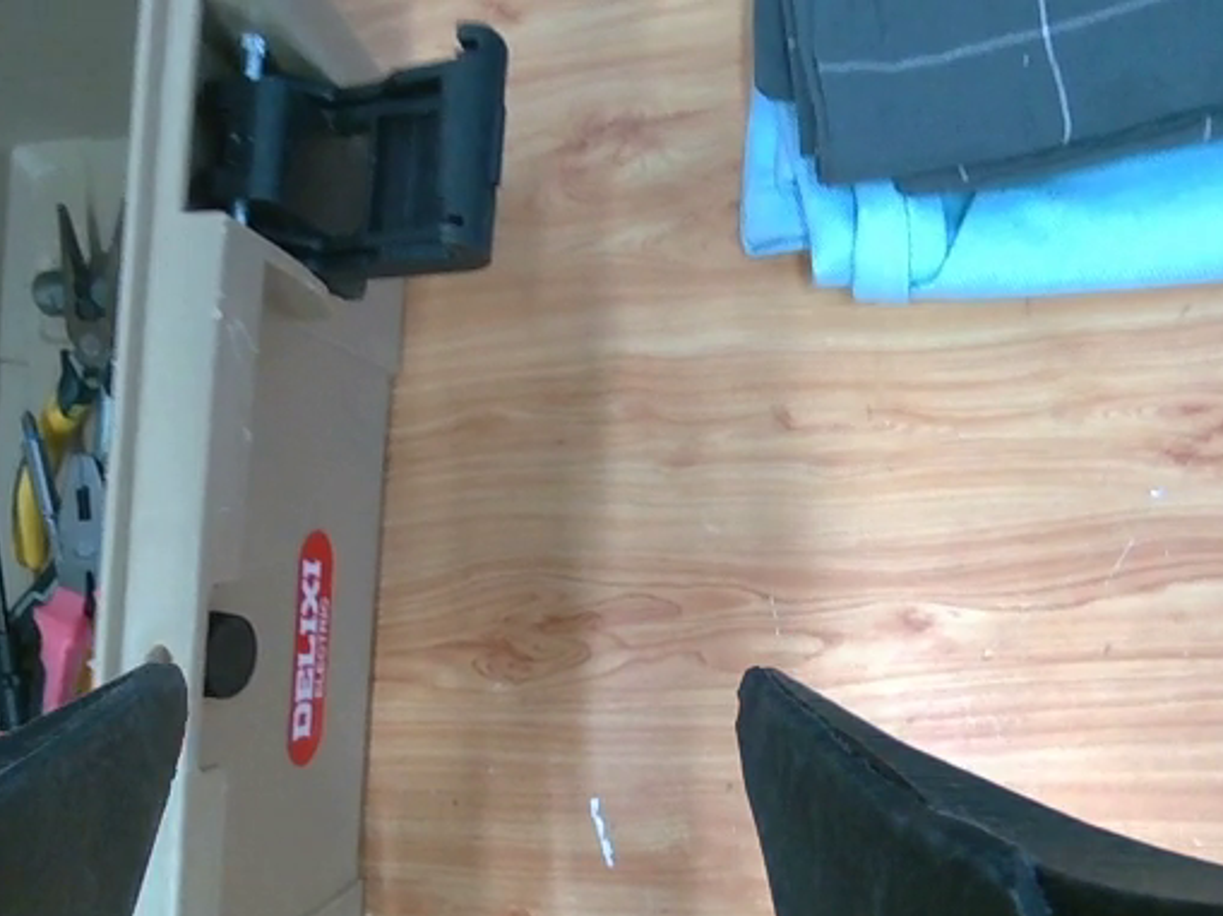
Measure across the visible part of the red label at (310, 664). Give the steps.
Physical size ≈ 7.9 cm
Opposite edges: (304, 766), (318, 533)
Size in the image = sqrt((318 - 304)^2 + (766 - 533)^2) = 233 px
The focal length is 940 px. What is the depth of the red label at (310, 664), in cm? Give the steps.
Distance = focal length * physical size / size in the image = 940 * 7.9 / 233 = 31.9 cm
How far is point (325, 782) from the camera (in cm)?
33.4
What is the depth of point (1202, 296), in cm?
29.6
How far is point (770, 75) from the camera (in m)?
0.298
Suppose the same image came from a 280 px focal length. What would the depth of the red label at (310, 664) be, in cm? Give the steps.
Distance = focal length * physical size / size in the image = 280 * 7.9 / 233 = 9.5 cm
